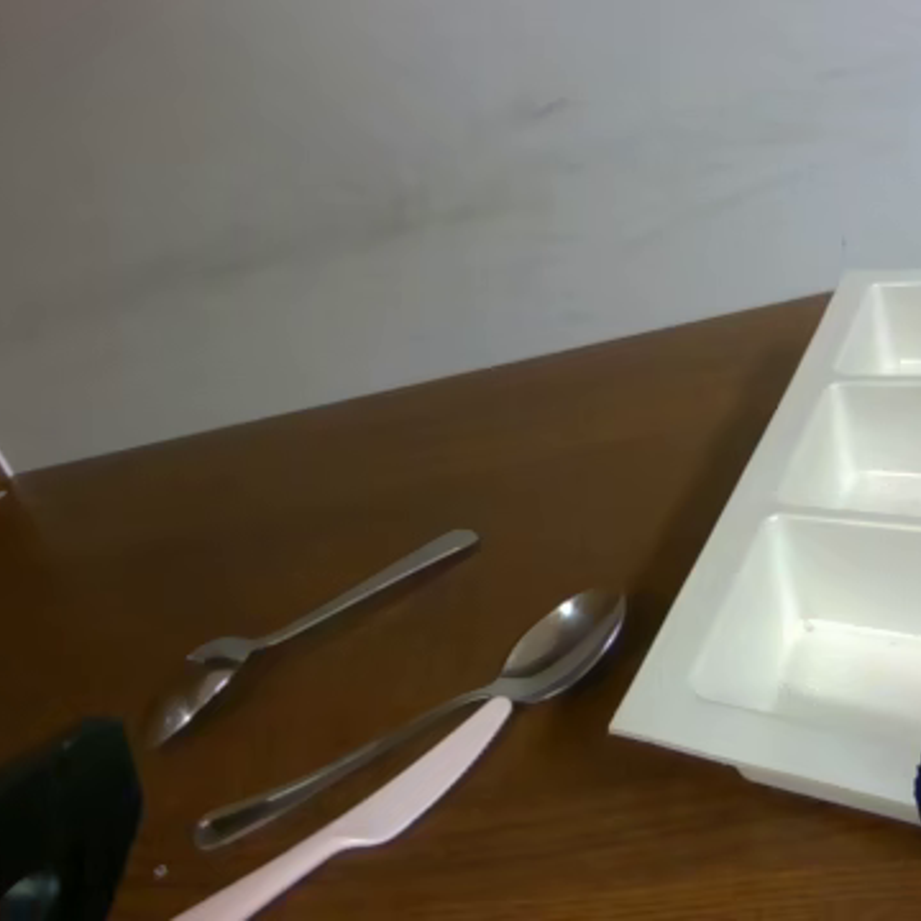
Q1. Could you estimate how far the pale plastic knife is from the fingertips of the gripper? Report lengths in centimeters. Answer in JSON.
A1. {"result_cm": 23.5}

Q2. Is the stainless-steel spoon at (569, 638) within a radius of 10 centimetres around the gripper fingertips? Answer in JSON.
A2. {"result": false}

